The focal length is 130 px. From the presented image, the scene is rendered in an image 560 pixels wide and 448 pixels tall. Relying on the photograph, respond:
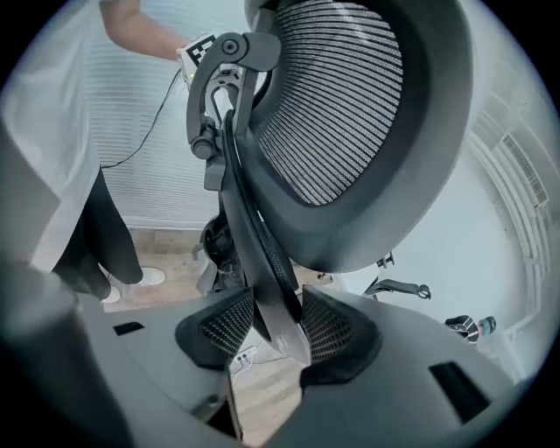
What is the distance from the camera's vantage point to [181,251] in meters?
0.982

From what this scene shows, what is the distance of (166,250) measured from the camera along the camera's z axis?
90.6cm

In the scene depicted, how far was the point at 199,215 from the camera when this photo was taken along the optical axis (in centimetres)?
107.4

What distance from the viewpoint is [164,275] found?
0.808 meters

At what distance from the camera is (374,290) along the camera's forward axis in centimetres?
152.8

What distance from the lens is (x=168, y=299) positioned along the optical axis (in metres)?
0.734

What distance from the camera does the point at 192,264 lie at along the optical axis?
3.223 feet

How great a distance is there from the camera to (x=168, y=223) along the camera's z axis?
986mm

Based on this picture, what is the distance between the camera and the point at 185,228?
1.087m
